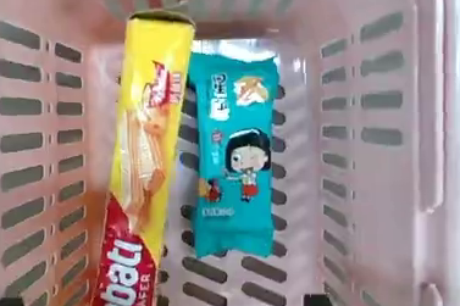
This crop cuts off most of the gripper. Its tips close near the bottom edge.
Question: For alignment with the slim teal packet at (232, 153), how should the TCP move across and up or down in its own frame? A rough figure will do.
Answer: 3 centimeters right, 3 centimeters up

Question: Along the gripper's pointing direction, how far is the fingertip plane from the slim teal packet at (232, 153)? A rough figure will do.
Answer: 14 centimeters

